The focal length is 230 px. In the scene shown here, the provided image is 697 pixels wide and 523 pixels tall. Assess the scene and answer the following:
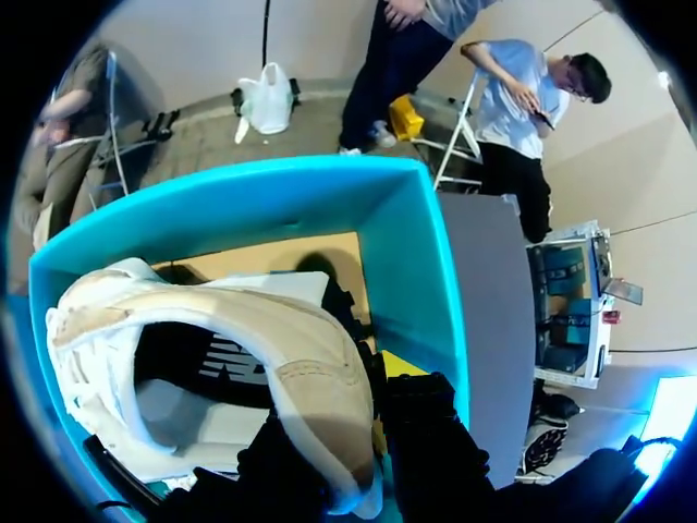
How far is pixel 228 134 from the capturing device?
0.94 meters

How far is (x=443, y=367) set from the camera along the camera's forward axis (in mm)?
126

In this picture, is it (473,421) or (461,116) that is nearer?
(473,421)

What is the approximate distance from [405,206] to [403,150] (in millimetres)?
1320

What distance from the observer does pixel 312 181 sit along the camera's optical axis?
0.380 ft

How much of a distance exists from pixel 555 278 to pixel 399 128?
1256 mm

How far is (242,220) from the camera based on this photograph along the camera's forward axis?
0.476 feet

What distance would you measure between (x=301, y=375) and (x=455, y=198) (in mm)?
326

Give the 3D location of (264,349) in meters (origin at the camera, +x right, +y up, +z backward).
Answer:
(-0.032, -0.026, -0.064)

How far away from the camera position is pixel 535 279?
3.375 ft

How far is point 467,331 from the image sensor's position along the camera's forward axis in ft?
0.95

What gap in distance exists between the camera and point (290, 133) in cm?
104.6

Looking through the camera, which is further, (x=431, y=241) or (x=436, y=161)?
(x=436, y=161)

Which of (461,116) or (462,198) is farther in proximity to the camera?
(461,116)

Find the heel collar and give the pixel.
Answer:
[327,403]

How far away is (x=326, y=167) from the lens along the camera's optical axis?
10.6cm

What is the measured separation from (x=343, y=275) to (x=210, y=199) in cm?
15.7

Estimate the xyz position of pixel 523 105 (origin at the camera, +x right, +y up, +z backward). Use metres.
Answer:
(0.629, 0.645, -0.566)
